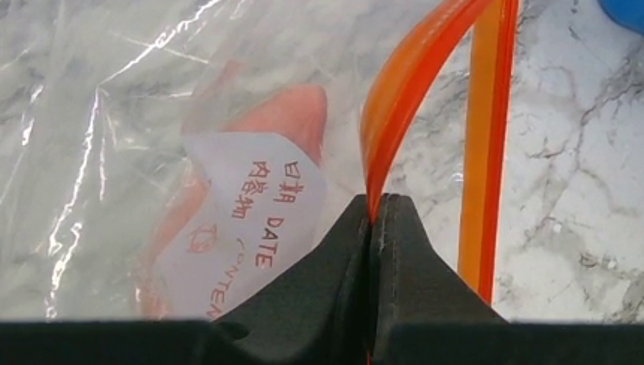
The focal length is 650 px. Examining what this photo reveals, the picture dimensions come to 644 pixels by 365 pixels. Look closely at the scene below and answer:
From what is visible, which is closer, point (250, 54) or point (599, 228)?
point (250, 54)

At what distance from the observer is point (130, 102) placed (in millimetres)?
322

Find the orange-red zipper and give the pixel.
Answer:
[492,60]

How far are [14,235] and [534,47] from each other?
0.30 metres

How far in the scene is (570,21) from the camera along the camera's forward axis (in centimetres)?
40.9

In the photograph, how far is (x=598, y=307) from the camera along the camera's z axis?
381 mm

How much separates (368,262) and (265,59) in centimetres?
25.2

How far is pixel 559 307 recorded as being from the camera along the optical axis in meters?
0.37

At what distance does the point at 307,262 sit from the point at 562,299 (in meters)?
0.31

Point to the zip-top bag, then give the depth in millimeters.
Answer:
(114, 47), 324 millimeters

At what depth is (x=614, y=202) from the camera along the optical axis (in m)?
0.40

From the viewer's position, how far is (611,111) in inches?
16.04

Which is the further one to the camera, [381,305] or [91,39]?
[91,39]

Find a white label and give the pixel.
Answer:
[250, 211]

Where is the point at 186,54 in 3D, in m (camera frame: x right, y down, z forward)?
(-0.067, -0.065, 0.334)

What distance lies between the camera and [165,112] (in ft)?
1.07

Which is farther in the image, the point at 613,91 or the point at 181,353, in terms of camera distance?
the point at 613,91

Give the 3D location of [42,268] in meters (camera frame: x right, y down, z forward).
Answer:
(-0.119, 0.036, 0.302)

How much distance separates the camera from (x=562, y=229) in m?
0.38
